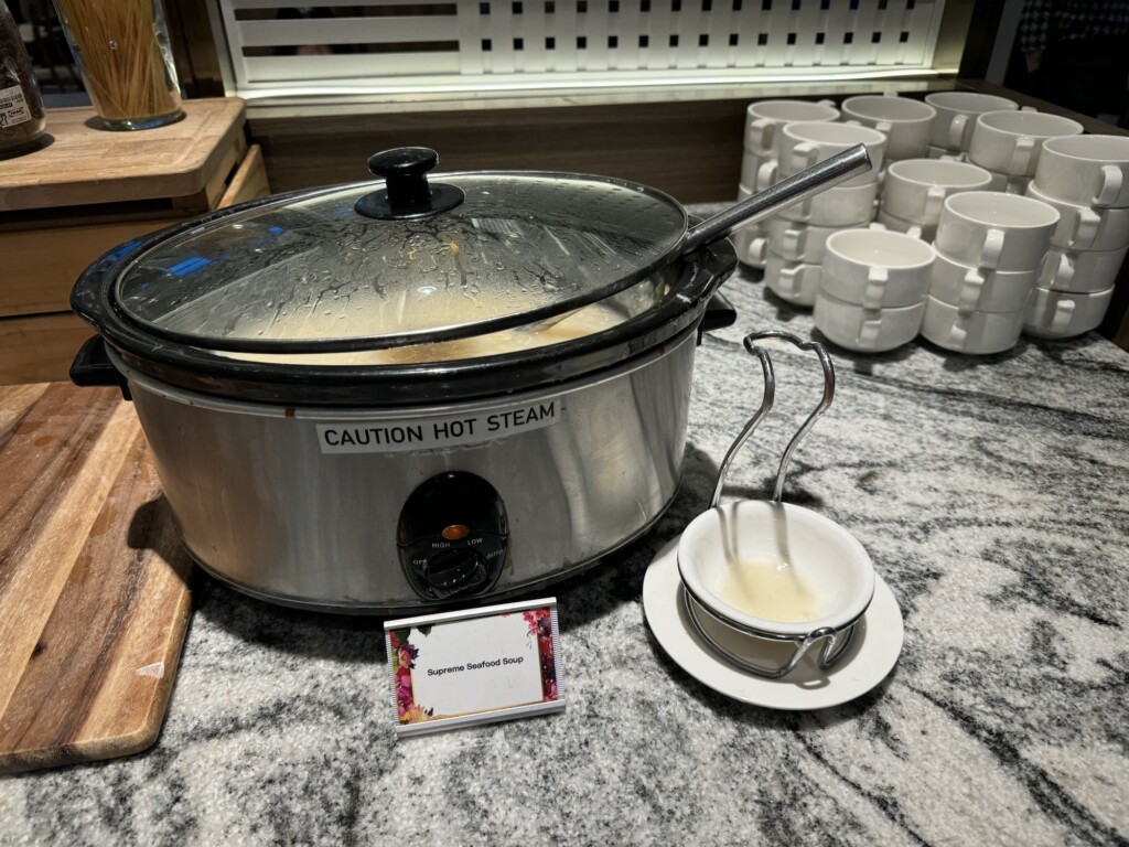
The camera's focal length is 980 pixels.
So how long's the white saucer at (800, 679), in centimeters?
Roughly 13.7 centimeters

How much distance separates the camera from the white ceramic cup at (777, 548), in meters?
Roughly 0.592 meters

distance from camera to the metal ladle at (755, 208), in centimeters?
Roughly 56.2 centimeters

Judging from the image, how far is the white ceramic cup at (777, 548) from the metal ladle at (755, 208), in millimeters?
Roughly 201 millimeters

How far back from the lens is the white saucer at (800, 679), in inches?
Roughly 20.9 inches

